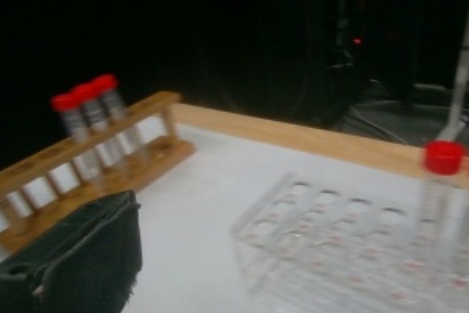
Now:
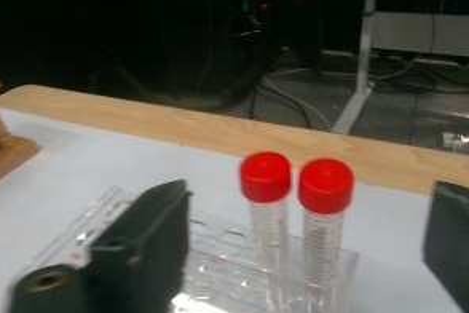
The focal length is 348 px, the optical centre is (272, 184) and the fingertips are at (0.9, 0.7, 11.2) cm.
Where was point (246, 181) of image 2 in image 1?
[431, 158]
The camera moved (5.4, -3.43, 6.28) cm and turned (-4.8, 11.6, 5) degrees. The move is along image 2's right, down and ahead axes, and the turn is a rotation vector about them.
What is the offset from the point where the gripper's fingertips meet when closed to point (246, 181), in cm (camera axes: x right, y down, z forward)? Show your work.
In image 1: (431, 158)
Lens distortion: small
Without the rotation = (431, 158) rotated by (4.8, -11.6, -5) degrees = (349, 121)
Parallax in x = 349 − 246 = 103 px
Pixels from centre = 349 − 272 = 77 px
Depth = (focal length × move right − pixels from centre × move ahead) ÷ parallax = (348 × 5.4 − 77 × 6.28) ÷ 103 = (1879.2 − 483.56) ÷ 103 = 1395.64 ÷ 103 = 13.5 cm
Right of the camera = (x − centre x) × depth ÷ focal length = (246 − 272) × 13.5 ÷ 348 = -1.0 cm
Down from the camera = (y − centre y) × depth ÷ focal length = (181 − 184) × 13.5 ÷ 348 = -0.1 cm
Offset = (right, down, depth) − fingertips = (-1.0, -0.1, 13.5) − (0.9, 0.7, 11.2) = (-1.9, -0.8, 2.3) cm
Is that point where the fingertips would close? no
